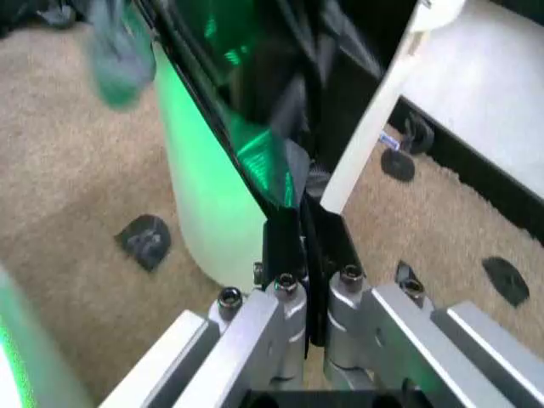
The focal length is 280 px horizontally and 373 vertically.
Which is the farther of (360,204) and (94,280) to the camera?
(360,204)

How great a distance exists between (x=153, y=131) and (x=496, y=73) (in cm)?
56.0

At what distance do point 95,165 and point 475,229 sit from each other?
61.0 cm

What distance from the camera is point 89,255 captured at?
0.338m

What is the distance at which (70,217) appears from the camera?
1.178ft

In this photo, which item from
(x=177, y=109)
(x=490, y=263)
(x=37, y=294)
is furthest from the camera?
(x=490, y=263)

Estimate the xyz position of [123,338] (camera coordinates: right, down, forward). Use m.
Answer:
(-0.157, 0.107, 0.297)

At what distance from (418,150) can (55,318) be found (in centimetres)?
60.1

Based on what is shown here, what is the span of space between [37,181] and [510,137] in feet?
2.365

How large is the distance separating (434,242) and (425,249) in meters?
0.024

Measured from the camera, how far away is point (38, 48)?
1.659 feet

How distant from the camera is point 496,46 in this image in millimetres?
421

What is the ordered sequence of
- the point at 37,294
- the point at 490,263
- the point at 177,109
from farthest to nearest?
the point at 490,263 > the point at 37,294 > the point at 177,109

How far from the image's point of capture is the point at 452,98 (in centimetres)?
48.7

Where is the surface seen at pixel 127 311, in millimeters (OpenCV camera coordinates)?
(-160, 89, 313)

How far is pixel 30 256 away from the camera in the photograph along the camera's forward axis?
32.5 centimetres

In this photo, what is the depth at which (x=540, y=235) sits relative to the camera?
0.466 metres

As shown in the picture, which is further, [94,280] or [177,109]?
[94,280]

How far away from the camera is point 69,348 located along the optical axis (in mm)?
285

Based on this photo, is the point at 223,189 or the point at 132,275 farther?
the point at 132,275

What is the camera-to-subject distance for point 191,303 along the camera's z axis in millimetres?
330

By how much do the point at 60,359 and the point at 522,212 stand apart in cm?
68.8

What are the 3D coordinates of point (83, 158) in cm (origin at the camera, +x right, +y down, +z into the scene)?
(-27.5, -5.4, 40.8)
